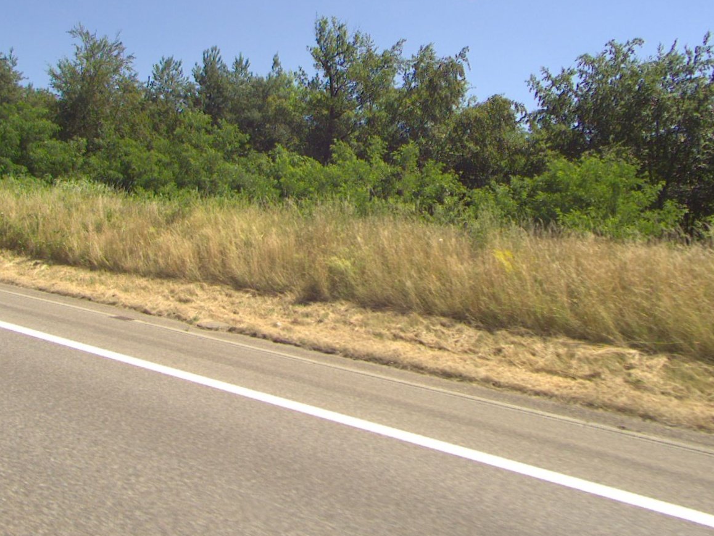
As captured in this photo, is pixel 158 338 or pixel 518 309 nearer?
pixel 158 338

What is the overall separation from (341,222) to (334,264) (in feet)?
5.97

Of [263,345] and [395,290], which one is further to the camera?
[395,290]

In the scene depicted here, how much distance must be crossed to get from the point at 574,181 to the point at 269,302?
52.8 ft

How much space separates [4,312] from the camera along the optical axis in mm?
10243

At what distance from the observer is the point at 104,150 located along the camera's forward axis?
127 feet

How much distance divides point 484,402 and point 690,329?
4.37 metres

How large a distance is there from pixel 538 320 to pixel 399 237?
149 inches

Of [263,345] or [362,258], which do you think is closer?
[263,345]

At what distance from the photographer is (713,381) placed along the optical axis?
31.7ft

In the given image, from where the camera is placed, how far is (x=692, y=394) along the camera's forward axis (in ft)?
30.8

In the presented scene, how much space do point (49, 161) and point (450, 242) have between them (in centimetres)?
3454

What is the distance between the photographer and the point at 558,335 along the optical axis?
436 inches

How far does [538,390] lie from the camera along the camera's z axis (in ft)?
30.1

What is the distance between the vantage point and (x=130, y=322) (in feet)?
37.3

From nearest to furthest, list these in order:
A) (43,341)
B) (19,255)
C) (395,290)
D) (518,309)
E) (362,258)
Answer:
(43,341) → (518,309) → (395,290) → (362,258) → (19,255)

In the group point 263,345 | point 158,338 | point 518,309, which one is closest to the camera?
point 158,338

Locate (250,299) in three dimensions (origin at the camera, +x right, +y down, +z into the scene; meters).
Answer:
(-2.43, 0.68, 13.69)

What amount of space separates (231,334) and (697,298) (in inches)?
327

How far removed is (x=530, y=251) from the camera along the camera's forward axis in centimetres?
1294

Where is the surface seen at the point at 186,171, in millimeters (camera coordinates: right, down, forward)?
(-9188, -4962, 32145)

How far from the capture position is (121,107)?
156 feet

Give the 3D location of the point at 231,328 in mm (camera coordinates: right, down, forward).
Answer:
(-2455, 1128, 11741)
